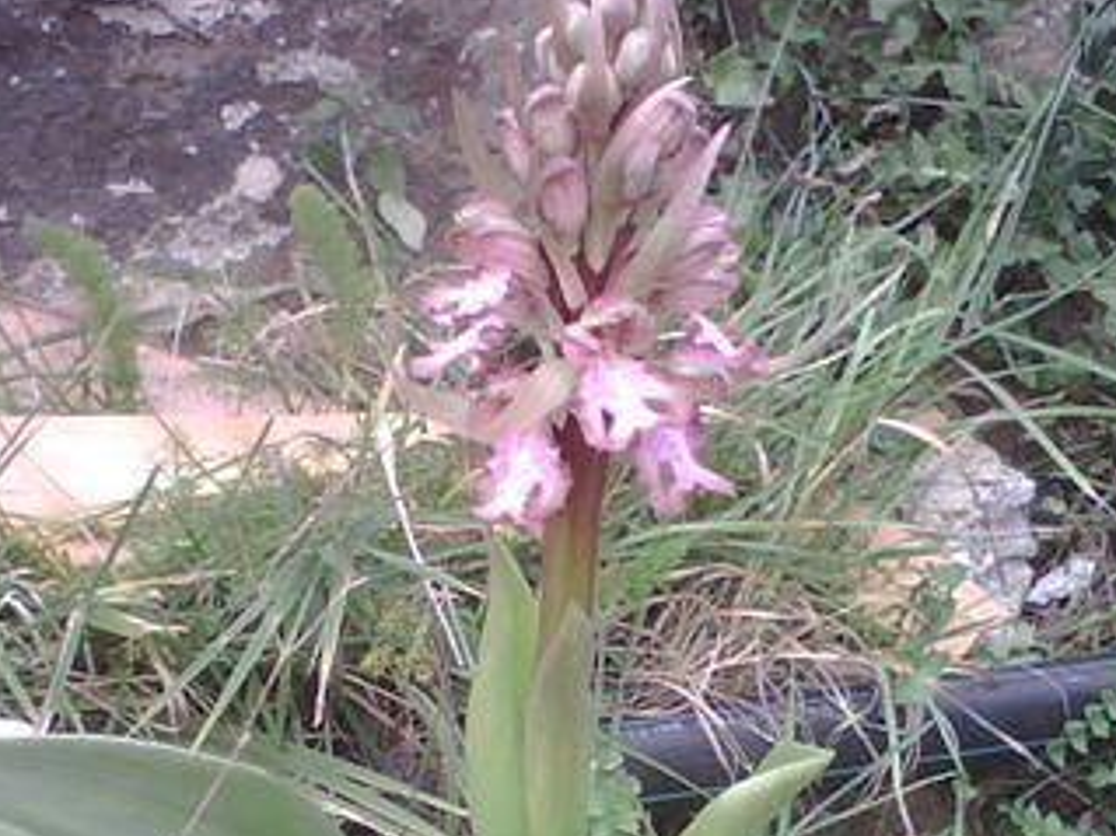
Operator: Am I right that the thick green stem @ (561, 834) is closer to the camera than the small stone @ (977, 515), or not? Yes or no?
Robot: yes
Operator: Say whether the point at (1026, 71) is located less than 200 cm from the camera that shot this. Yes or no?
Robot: yes
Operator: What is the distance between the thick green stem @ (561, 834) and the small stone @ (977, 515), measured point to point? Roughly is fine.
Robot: 39 cm
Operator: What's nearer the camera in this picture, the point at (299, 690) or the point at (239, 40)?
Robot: the point at (299, 690)
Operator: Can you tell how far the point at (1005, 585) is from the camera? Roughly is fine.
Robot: 105 cm
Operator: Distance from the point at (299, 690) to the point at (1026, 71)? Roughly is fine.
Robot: 40 cm
